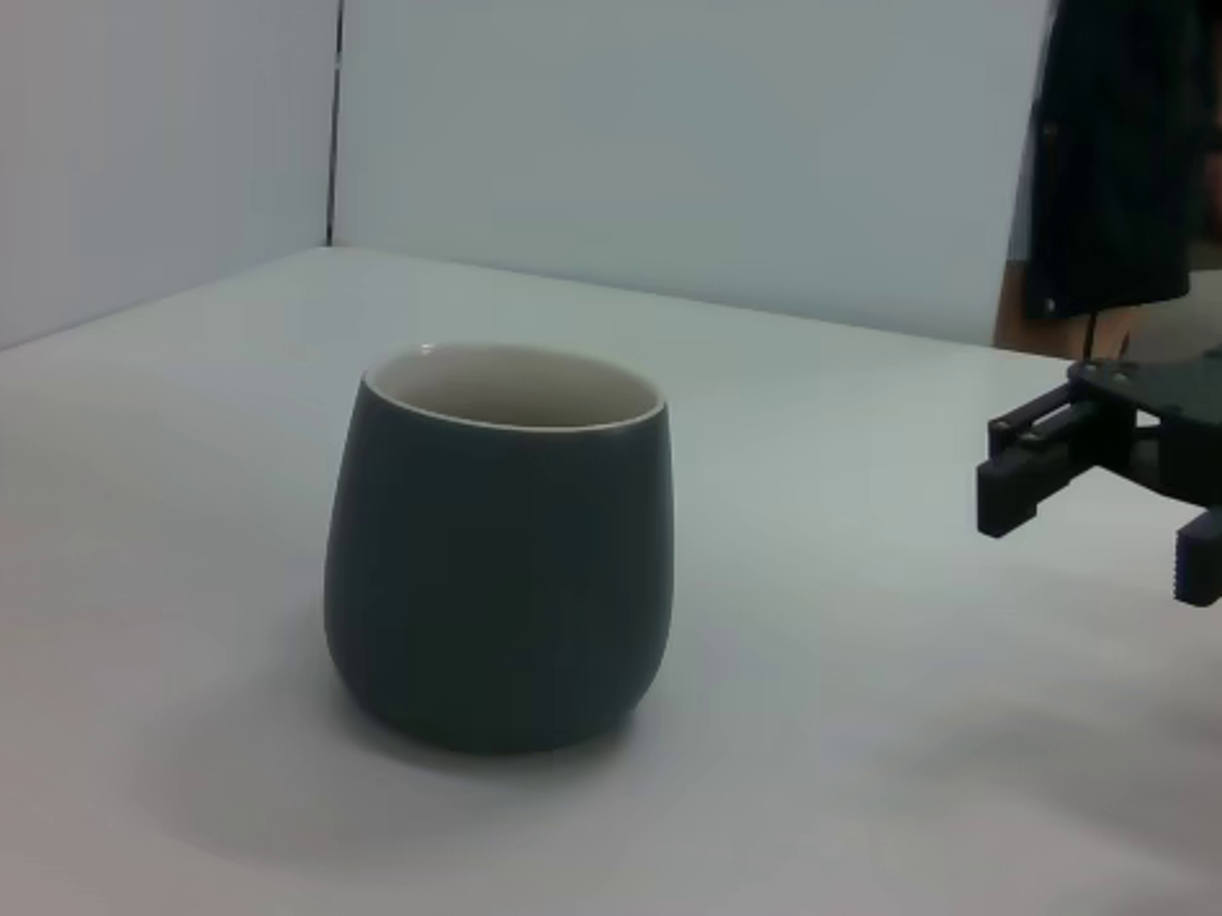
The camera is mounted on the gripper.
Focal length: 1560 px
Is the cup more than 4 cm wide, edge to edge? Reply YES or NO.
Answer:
YES
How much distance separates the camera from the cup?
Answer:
I'd say 38.5 cm.
